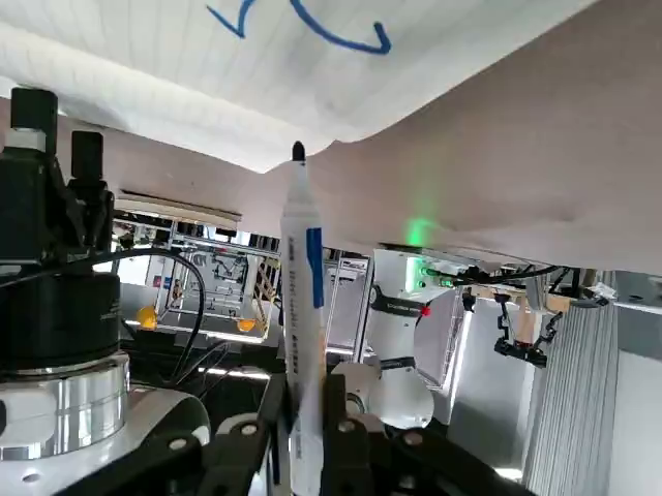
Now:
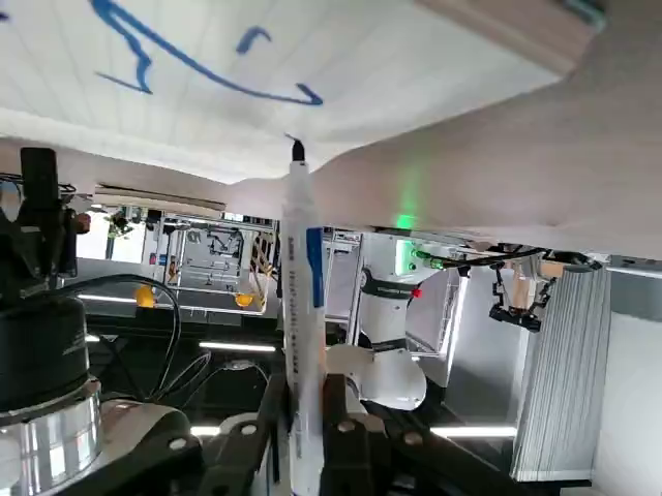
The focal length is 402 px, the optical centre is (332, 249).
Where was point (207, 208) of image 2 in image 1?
[222, 218]
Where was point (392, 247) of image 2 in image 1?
[402, 264]
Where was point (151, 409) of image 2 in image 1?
[169, 393]
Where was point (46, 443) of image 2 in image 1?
[76, 404]
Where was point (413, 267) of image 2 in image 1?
[422, 284]
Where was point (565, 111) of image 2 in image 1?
[598, 49]
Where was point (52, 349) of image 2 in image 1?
[89, 313]
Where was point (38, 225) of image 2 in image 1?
[84, 200]
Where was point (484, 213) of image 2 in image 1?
[502, 210]
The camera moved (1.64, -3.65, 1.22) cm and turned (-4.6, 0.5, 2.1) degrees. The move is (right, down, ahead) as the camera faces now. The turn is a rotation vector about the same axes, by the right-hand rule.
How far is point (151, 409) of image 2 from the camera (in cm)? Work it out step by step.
Match in image 1: (169, 393)
Lens distortion: small
Without the rotation = (169, 393) rotated by (4.6, -0.5, -2.1) degrees = (174, 364)
Disparity in y = 364 - 409 = -45 px
Pixels from centre = 364 - 249 = 115 px
Depth = (focal length × move down - pixels from centre × move ahead) / disparity = (402 × (-3.65) - 115 × 1.22) / (-45) = (-1467.3 - 140.3) / (-45) = -1607.6 / (-45) = 35.7 cm
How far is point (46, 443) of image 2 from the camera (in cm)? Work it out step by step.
Match in image 1: (76, 404)
Lens distortion: small
Without the rotation = (76, 404) rotated by (4.6, -0.5, -2.1) degrees = (83, 378)
Disparity in y = 378 - 443 = -65 px
Pixels from centre = 378 - 249 = 129 px
Depth = (focal length × move down - pixels from centre × move ahead) / disparity = (402 × (-3.65) - 129 × 1.22) / (-65) = (-1467.3 - 157.38) / (-65) = -1624.68 / (-65) = 25.0 cm
